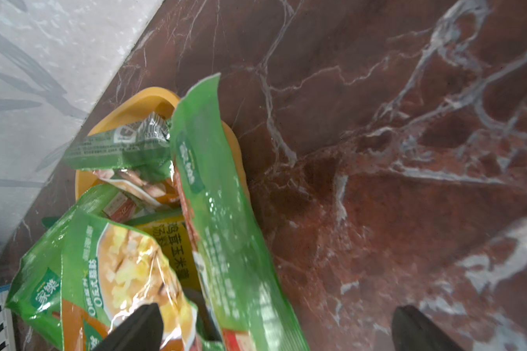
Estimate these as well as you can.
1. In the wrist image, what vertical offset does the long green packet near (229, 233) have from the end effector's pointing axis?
Up 1.8 cm
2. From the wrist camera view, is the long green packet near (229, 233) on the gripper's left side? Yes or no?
Yes
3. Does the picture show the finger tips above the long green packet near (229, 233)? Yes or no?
No
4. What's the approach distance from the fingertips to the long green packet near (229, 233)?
2.0 cm
